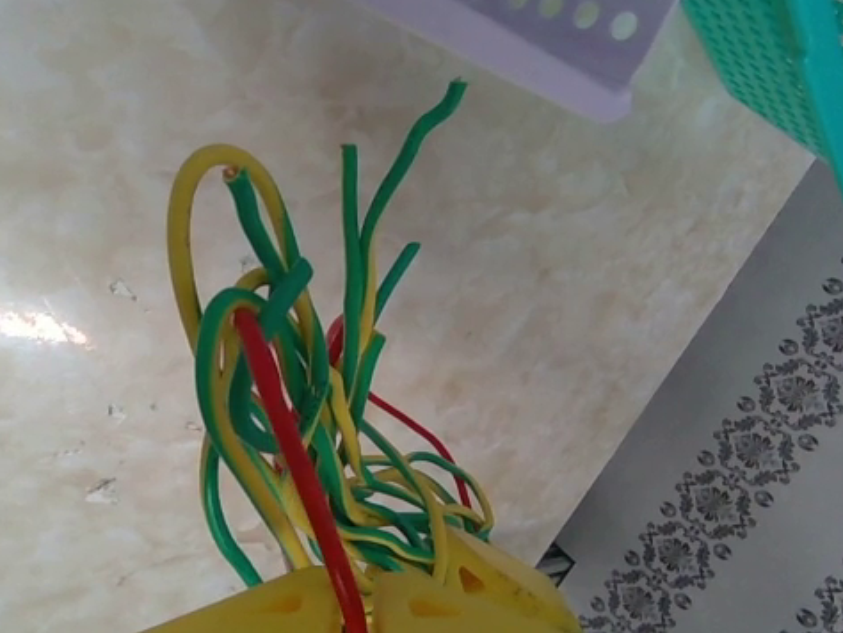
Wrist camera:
Which vertical edge of the picture, right or left, is furthest from the perforated lavender plastic basket at (555, 2)?
=> left
Sorting detections by x ascending, would the perforated lavender plastic basket at (555, 2) come before or after an object sitting exactly at the image centre?
=> after
Suppose the teal basket at (813, 11) gets flicked horizontally so it leaves the picture as soon as possible. Does it go right or left?
=> right
